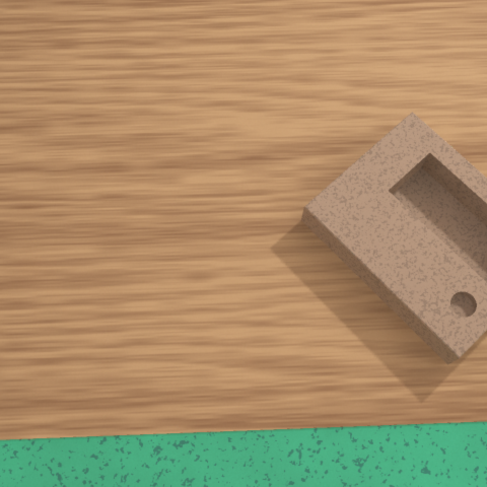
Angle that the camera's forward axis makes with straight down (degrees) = 19
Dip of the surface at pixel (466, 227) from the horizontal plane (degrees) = 0
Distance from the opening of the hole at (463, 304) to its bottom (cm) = 0.5
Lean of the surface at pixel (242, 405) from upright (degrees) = 90
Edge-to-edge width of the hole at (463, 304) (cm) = 1.2
